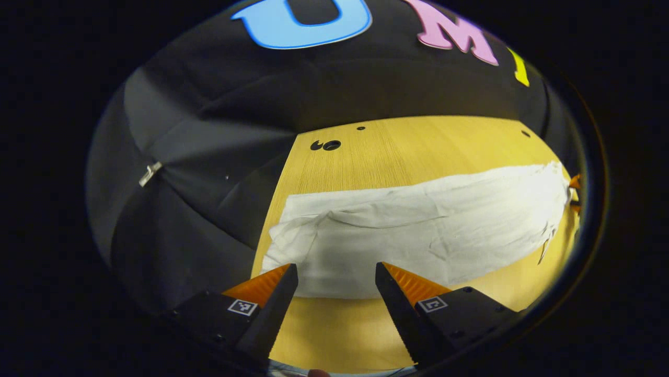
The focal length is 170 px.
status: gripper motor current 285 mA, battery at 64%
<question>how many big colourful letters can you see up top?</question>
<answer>three letters</answer>
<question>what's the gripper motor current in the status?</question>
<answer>the gripper motor current is 285 mA.</answer>
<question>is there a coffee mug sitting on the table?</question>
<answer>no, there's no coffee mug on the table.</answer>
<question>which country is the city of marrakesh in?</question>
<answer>marrakesh is in morocco.</answer>
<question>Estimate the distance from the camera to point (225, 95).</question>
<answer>Roughly 0.352 m</answer>
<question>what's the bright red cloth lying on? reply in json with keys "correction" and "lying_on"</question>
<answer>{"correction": "the cloth is white, not bright red", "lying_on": "a wooden table"}</answer>
